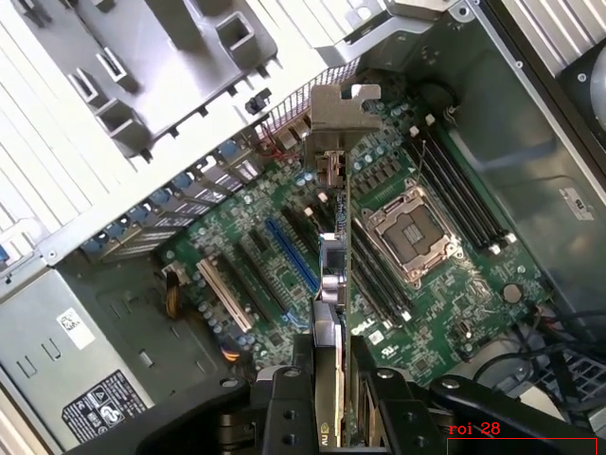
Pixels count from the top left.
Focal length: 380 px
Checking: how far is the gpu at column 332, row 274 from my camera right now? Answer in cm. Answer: Somewhere near 16.8 centimetres.
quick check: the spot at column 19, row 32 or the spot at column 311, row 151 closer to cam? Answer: The spot at column 311, row 151 is nearer.
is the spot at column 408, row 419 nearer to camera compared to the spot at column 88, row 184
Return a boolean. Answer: True
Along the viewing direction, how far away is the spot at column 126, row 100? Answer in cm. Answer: It's about 40.4 centimetres away.
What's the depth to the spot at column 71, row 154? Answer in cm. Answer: The spot at column 71, row 154 sits about 41.0 centimetres away.
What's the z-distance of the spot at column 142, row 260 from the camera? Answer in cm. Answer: The depth is 36.8 centimetres.
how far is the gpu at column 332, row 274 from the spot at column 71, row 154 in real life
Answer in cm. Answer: Approximately 37.8 centimetres.
